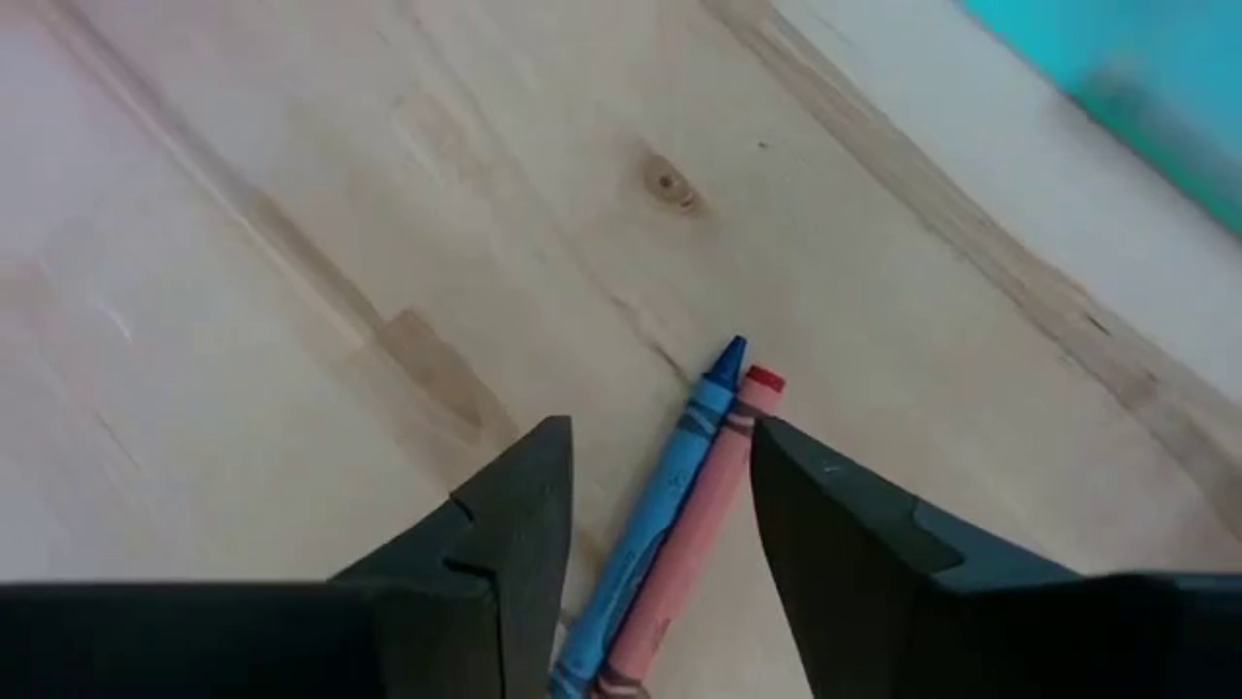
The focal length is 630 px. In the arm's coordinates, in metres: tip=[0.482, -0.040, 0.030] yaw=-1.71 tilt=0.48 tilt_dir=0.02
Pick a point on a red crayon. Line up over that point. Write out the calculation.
Red crayon: at (713, 509)
Where the gripper would land: (674, 447)
Error right in the picture ≈ 0.009 m
Error up in the picture ≈ -0.013 m
Picture right, in the arm's axes = (cos(yaw), sin(yaw)) = (cos(-1.71), sin(-1.71)) = (-0.139, -0.990)
Picture up, in the arm's axes = (-sin(yaw), cos(yaw)) = (0.990, -0.139)
Move = error right · picture right + error up · picture up = 0.009 · (-0.139, -0.990) + (-0.013) · (0.990, -0.139) = (-0.014, -0.007) m
Target = tip + move = (0.482, -0.040) + (-0.014, -0.007) = (0.468, -0.047) m
Length of the move = √((-0.014)² + (-0.007)²) = 0.016 m
Lined up before moving (within 0.02 m)? 0.016 < 0.02, so yes
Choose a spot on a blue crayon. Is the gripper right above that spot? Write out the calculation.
Blue crayon: at (678, 488)
Where the gripper would land: (674, 447)
Error right in the picture ≈ 0.001 m
Error up in the picture ≈ -0.009 m
Picture right, in the arm's axes = (cos(yaw), sin(yaw)) = (cos(-1.71), sin(-1.71)) = (-0.139, -0.990)
Picture up, in the arm's axes = (-sin(yaw), cos(yaw)) = (0.990, -0.139)
Move = error right · picture right + error up · picture up = 0.001 · (-0.139, -0.990) + (-0.009) · (0.990, -0.139) = (-0.009, 0.000) m
Target = tip + move = (0.482, -0.040) + (-0.009, 0.000) = (0.473, -0.040) m
Length of the move = √((-0.009)² + 0.000²) = 0.009 m
Lined up (within 0.02 m)? 0.009 < 0.02, so yes
